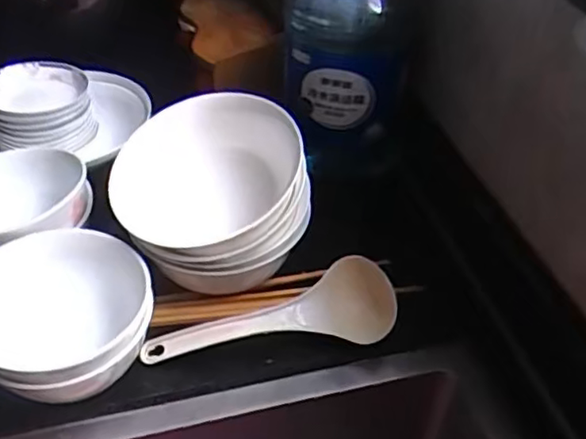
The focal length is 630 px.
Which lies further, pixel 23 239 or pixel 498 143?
pixel 498 143

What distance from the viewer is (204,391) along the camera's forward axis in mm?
479

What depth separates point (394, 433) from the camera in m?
0.619

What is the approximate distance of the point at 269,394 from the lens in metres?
0.479

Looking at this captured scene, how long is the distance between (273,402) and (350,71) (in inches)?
11.83

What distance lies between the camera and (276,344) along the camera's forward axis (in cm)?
49.6

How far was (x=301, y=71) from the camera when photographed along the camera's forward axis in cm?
60.5

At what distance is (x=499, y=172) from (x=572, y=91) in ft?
0.358

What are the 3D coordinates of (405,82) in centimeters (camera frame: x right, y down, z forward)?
(10.4, -12.7, 58.5)

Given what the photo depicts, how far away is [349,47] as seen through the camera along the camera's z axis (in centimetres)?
57.3

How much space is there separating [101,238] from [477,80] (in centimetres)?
34.7

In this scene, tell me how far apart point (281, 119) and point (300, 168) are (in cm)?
5.7

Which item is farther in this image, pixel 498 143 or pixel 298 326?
pixel 498 143

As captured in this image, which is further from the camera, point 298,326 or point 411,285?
point 411,285

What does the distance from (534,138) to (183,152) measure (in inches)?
12.95

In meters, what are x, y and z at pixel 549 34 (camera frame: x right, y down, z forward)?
(0.203, -0.147, 0.502)

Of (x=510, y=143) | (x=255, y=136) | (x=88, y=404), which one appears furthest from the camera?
(x=510, y=143)

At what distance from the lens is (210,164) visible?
0.560 meters

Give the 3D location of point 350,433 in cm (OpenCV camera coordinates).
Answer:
(5.7, 21.4, 62.9)

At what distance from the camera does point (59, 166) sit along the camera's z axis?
0.572 metres

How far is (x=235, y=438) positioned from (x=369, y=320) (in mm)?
232

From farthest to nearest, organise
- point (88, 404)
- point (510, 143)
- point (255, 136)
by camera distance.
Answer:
1. point (510, 143)
2. point (255, 136)
3. point (88, 404)

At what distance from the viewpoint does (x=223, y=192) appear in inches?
21.96
